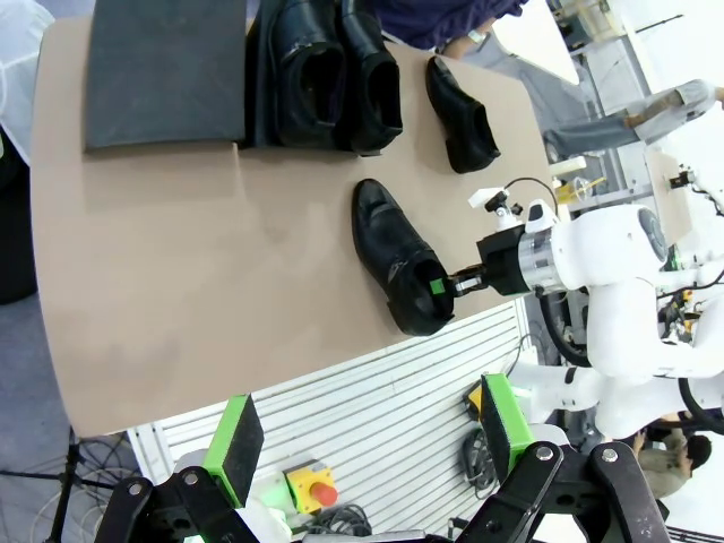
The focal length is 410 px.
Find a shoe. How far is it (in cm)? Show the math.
Position in the image: (408, 270)
Opposite edges: (357, 185), (439, 329)
Span in pixels = √((439 - 357)² + (329 - 185)²) = 166 px
True span ≈ 26.9 cm
Distance from the camera = focal length · true span / span in pixels = 410 · 26.9 / 166 = 66.4 cm
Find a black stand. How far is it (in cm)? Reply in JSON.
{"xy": [74, 458], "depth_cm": 82.0}
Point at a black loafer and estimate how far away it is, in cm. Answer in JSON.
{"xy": [370, 127], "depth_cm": 53.2}
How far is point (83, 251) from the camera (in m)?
0.432
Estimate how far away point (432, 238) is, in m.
0.772
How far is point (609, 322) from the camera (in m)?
0.433
